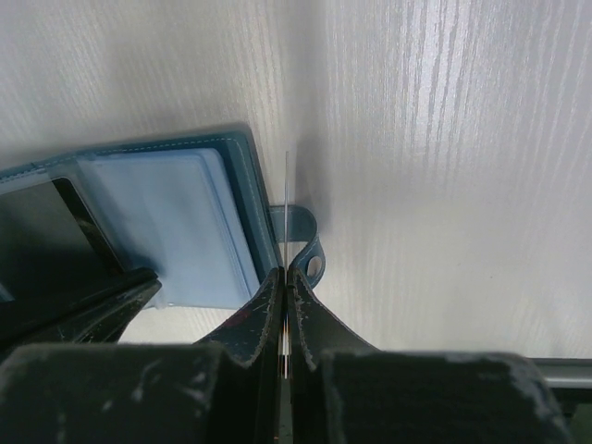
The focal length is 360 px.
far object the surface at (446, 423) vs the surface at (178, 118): surface at (178, 118)
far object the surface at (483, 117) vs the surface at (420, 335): surface at (420, 335)
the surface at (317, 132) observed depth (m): 0.15
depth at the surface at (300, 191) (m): 0.17
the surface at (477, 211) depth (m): 0.17
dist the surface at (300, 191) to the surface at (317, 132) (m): 0.03
